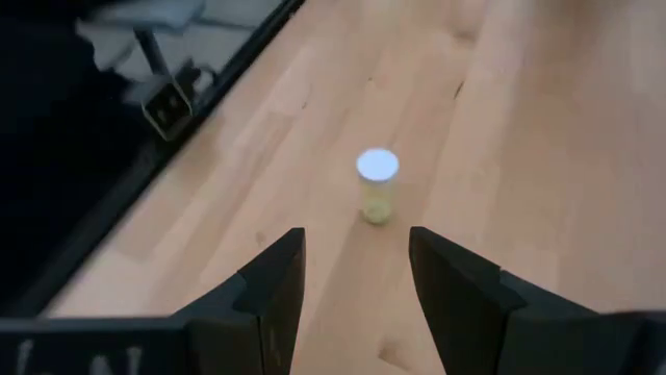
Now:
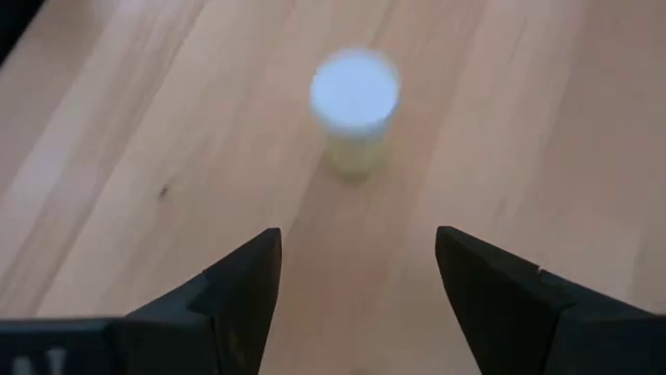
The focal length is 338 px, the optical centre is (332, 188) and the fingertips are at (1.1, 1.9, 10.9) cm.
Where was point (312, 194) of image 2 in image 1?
[352, 235]
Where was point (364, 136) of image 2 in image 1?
[382, 183]
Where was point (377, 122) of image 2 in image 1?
[390, 176]
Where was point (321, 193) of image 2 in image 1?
[357, 234]
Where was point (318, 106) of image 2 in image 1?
[357, 170]
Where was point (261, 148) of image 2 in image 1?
[320, 211]
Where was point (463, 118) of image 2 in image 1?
[441, 190]
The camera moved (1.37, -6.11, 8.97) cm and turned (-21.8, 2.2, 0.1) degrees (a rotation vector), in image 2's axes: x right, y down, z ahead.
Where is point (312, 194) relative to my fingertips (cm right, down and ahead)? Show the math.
In image 1: (352, 235)
Lens distortion: small
Corrected for the turn = (352, 235) rotated by (21.8, -2.2, -0.1) degrees = (339, 104)
Parallax in y = 104 − 194 = -90 px
Pixels from centre = 104 − 188 = -84 px
Depth = (focal length × move down − pixels from centre × move ahead) / parallax = (338 × (-6.11) − (-84) × 8.97) / (-90) = (-2065.18 − (-753.48)) / (-90) = -1311.7 / (-90) = 14.6 cm
Right of the camera = (x − centre x) × depth / focal length = (312 − 332) × 14.6 / 338 = -0.9 cm
Down from the camera = (y − centre y) × depth / focal length = (194 − 188) × 14.6 / 338 = 0.3 cm
Offset = (right, down, depth) − fingertips = (-0.9, 0.3, 14.6) − (1.1, 1.9, 10.9) = (-2.0, -1.6, 3.7) cm
Would closing now pinch that exact spot? no
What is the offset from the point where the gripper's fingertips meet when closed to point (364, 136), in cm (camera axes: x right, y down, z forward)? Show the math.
In image 1: (382, 183)
Lens distortion: small
Corrected for the turn = (382, 183) rotated by (21.8, -2.2, -0.1) degrees = (372, 47)
Parallax in y = 47 − 136 = -89 px
Pixels from centre = 47 − 188 = -141 px
Depth = (focal length × move down − pixels from centre × move ahead) / parallax = (338 × (-6.11) − (-141) × 8.97) / (-89) = (-2065.18 − (-1264.77)) / (-89) = -800.41 / (-89) = 9.0 cm
Right of the camera = (x − centre x) × depth / focal length = (364 − 332) × 9.0 / 338 = 0.9 cm
Down from the camera = (y − centre y) × depth / focal length = (136 − 188) × 9.0 / 338 = -1.4 cm
Offset = (right, down, depth) − fingertips = (0.9, -1.4, 9.0) − (1.1, 1.9, 10.9) = (-0.2, -3.3, -1.9) cm
Would closing now pinch that exact spot? no
